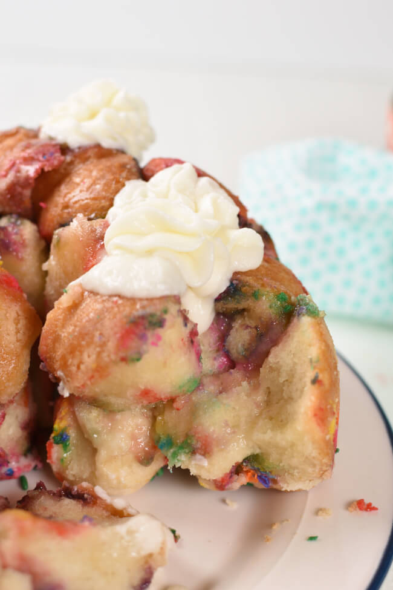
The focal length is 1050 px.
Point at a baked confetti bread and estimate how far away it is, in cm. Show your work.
Pixel: (189, 369)
Edges: (49, 313), (334, 427)
Size in pixels = sqrt((334 - 49)**2 + (427 - 313)**2) = 307 px
True size ~ 10.0 cm
Distance = focal length * true size / size in pixels = 1050 * 10.0 / 307 = 34.2 cm
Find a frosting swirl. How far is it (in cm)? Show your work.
Pixel: (174, 243)
Edges: (78, 279), (256, 232)
Size in pixels = sqrt((256 - 78)**2 + (279 - 232)**2) = 184 px
True size ~ 5.8 cm
Distance = focal length * true size / size in pixels = 1050 * 5.8 / 184 = 33.1 cm
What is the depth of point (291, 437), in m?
0.331
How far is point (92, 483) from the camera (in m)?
0.343
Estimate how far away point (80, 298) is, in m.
0.331
